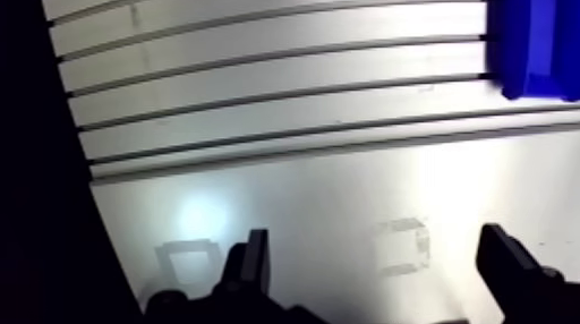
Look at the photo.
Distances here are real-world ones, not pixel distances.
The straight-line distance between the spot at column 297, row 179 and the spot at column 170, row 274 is 10 inches.
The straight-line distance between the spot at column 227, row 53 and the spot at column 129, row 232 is 12 inches.
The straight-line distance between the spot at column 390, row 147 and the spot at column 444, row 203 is 5 inches.
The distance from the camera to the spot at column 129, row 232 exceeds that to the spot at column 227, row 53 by 4 inches.
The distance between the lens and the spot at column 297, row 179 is 22 inches.
